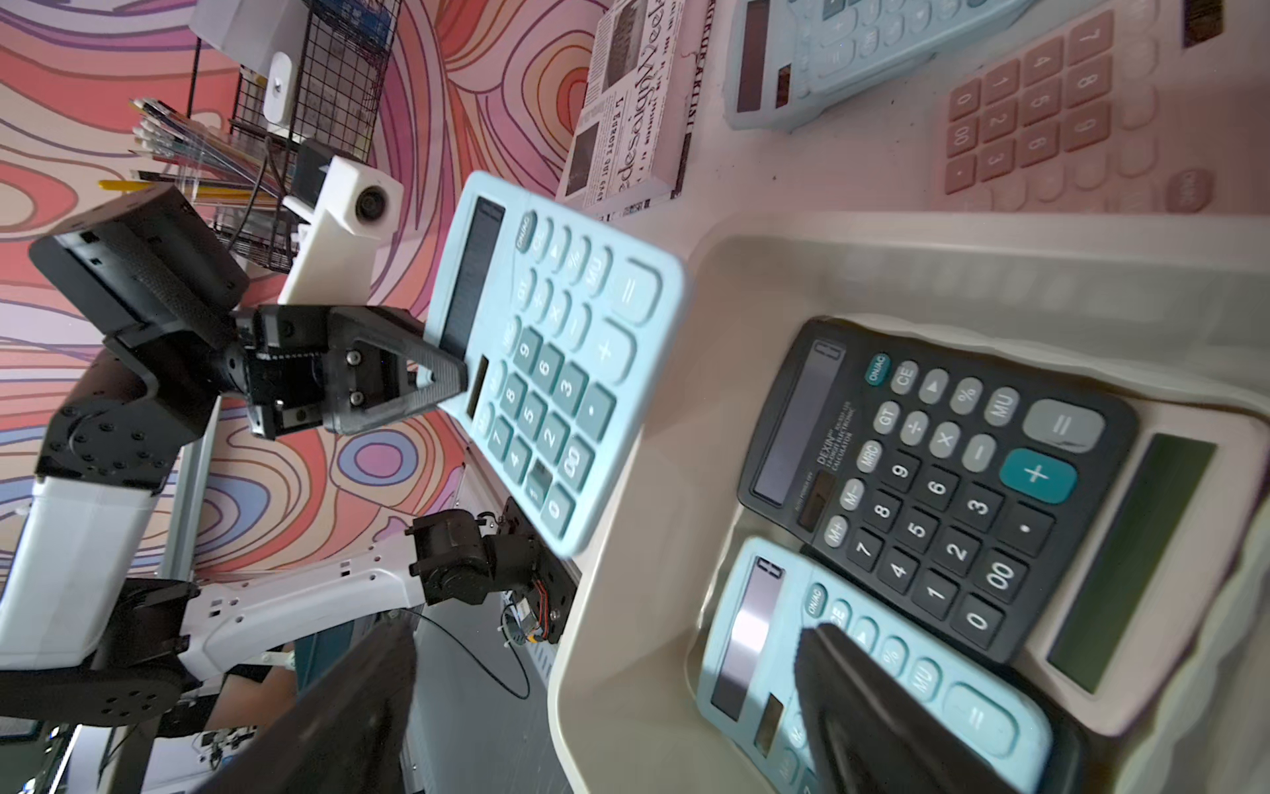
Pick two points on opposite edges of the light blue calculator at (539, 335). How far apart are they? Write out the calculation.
Actual size: about 12.1 cm
Edges: (490, 462), (587, 217)
Size in pixels = sqrt((587 - 490)^2 + (462 - 217)^2) = 264 px
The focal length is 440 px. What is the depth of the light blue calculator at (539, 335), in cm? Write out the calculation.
Depth = focal length * actual size / size in pixels = 440 * 12.1 / 264 = 20.2 cm
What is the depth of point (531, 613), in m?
0.544
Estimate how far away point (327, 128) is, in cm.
45.2
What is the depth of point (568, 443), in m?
0.189
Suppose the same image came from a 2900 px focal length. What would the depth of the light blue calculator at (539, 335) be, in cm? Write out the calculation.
Depth = focal length * actual size / size in pixels = 2900 * 12.1 / 264 = 132.9 cm
